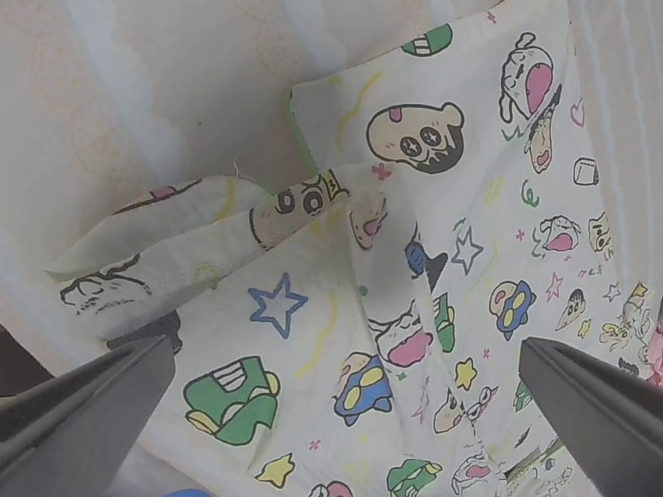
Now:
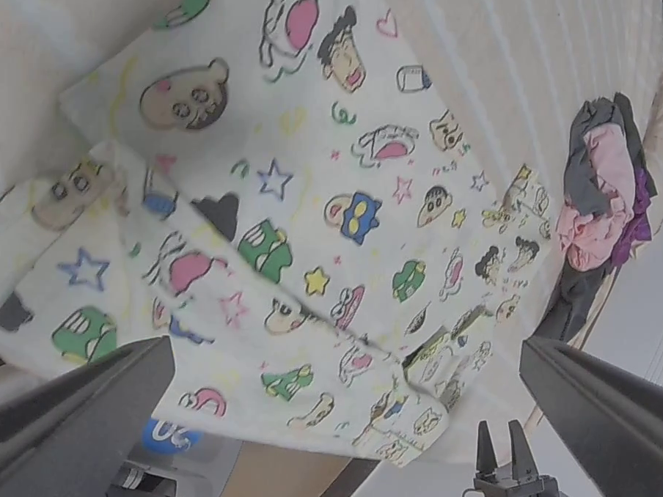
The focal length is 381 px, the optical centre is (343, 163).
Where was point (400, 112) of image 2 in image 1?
[571, 204]
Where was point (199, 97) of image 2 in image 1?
[428, 138]
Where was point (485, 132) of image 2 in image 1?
[621, 241]
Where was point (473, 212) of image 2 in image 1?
[596, 323]
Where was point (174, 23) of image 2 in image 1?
[420, 51]
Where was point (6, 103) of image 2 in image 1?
[224, 75]
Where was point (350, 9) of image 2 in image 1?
[559, 88]
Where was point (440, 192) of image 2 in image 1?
[579, 296]
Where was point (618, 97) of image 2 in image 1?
out of view
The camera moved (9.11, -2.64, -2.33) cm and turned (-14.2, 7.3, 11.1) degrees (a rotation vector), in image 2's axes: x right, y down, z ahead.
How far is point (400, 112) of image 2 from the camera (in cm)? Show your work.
Same point in image 1: (571, 204)
Lens distortion: too large to triangulate
Depth ≈ 30.5 cm
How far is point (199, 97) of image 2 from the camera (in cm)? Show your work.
Same point in image 1: (428, 138)
Lens distortion: too large to triangulate
Depth ≈ 20.0 cm
